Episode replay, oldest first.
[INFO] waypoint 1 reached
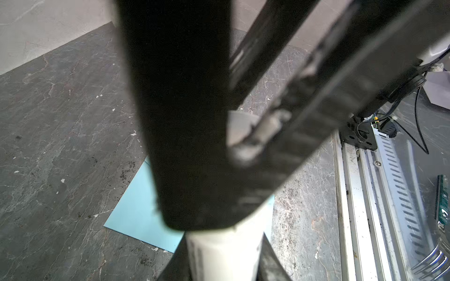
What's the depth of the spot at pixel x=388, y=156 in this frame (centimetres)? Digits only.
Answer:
32.6
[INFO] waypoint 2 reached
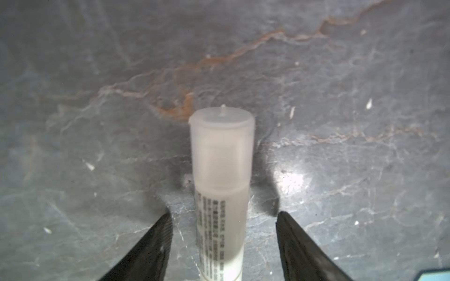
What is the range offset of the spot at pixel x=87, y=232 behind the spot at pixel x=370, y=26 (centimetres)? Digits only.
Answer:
2.9
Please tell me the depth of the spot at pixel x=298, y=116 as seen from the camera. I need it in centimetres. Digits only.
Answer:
7.8
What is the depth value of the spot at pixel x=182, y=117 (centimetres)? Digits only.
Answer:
7.4
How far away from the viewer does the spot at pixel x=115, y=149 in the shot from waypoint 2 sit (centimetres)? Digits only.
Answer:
7.8
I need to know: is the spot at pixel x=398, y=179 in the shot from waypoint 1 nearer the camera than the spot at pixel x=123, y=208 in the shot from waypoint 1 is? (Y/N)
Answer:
N
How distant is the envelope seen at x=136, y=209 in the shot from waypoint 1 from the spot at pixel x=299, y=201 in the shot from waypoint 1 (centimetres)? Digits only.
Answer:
24.8
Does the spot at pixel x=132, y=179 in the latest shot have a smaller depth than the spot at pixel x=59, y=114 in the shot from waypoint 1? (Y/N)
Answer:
Y
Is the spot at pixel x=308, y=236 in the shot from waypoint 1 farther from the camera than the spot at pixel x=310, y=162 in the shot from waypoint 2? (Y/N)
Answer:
Y
